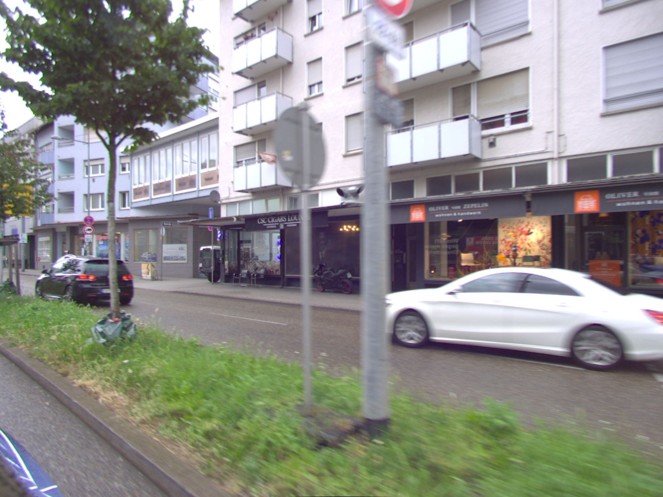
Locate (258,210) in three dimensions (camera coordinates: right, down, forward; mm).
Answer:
(-3582, -1820, 20606)

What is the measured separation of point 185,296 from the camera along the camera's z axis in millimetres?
17648

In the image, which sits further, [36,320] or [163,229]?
[163,229]

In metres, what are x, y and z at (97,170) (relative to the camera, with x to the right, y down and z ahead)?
(-20.66, -6.67, 37.04)

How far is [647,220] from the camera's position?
12572 mm

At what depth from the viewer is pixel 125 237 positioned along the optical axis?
110 feet

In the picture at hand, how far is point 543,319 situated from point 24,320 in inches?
346

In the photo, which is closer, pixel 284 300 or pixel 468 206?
pixel 468 206

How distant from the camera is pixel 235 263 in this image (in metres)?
22.4

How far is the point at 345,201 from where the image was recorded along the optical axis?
671 inches

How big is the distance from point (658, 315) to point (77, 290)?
13.0m

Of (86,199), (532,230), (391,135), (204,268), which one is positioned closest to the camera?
(391,135)

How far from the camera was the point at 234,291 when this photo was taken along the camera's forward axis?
18894 mm

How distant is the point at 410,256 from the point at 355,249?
8.81 feet

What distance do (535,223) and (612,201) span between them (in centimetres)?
489

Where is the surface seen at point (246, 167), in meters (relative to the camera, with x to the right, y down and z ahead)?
(-3.91, -3.66, 19.27)

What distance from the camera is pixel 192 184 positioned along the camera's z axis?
25.5 m

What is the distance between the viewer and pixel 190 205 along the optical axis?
2825 centimetres

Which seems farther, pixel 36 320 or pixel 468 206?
pixel 468 206

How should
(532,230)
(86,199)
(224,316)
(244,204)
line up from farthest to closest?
(86,199)
(244,204)
(532,230)
(224,316)

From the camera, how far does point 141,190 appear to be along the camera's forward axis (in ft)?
97.2

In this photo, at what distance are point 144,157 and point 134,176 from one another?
1933 mm

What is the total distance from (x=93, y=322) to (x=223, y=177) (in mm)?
15517
